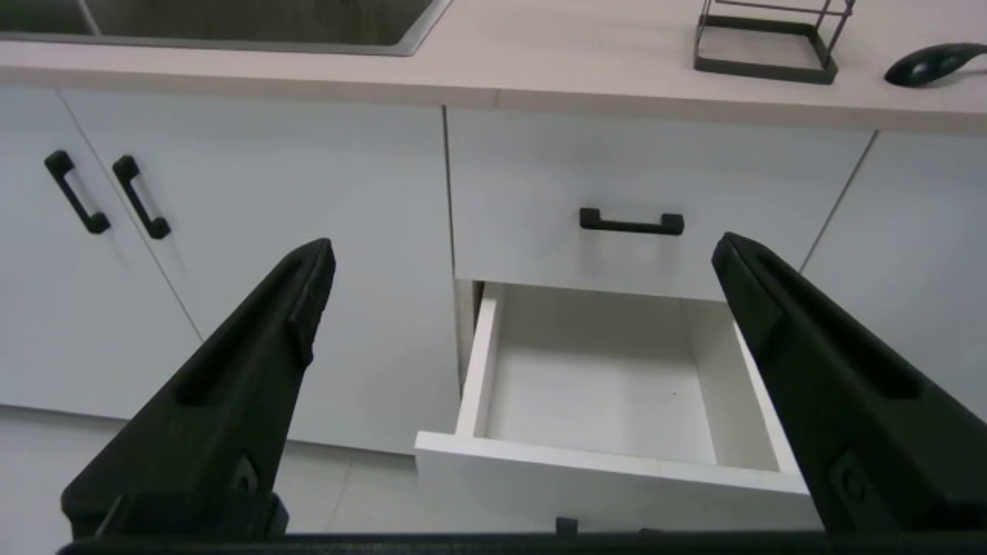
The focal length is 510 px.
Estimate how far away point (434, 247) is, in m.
0.568
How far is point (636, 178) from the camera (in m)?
0.485
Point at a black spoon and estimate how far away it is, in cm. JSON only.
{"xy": [933, 62], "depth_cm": 43.1}
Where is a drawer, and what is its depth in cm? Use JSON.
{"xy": [751, 179], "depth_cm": 47.4}
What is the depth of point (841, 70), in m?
0.469
